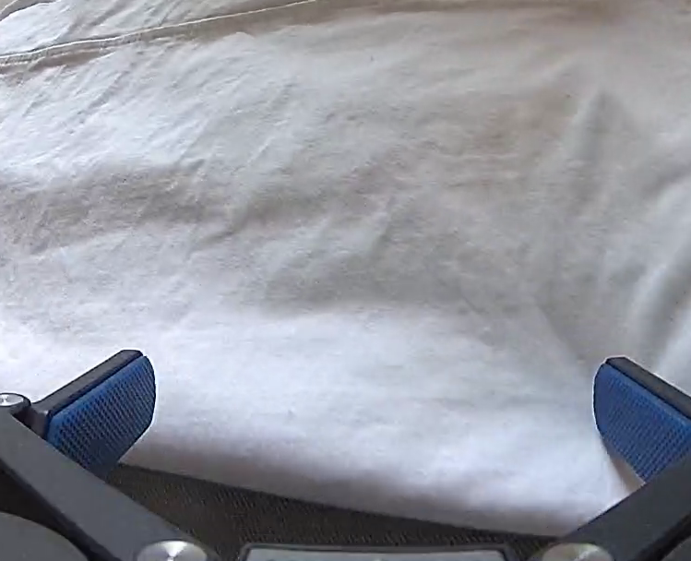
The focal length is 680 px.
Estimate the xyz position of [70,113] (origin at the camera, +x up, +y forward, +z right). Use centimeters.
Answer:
(7.2, 28.4, -12.4)

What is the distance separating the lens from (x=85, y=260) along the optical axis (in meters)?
0.23

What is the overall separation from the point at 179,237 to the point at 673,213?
15.0 cm

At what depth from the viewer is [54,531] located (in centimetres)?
6.8

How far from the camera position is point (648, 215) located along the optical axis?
167 millimetres

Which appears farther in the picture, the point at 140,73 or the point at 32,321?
the point at 140,73

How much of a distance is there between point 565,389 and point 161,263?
13.0 centimetres

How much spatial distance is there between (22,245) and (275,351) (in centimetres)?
12.5

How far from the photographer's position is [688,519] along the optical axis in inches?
2.53

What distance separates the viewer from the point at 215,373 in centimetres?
18.7

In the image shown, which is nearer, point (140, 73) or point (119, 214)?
point (119, 214)

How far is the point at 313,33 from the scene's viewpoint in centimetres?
25.5

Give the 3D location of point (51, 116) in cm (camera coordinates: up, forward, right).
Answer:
(7.2, 28.8, -13.6)

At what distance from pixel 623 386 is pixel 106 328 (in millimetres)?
154

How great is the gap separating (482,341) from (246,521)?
7.4 cm

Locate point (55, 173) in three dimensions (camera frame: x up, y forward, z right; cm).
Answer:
(4.1, 25.6, -11.6)

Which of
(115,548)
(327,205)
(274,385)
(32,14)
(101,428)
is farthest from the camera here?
(32,14)

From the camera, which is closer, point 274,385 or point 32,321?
point 274,385

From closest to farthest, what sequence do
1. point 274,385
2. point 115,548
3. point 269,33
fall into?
point 115,548 → point 274,385 → point 269,33

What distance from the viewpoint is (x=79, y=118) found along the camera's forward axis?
27.8cm

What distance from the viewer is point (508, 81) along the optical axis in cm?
20.5

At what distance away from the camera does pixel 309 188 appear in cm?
20.8

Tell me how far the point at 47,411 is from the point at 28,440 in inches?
0.74
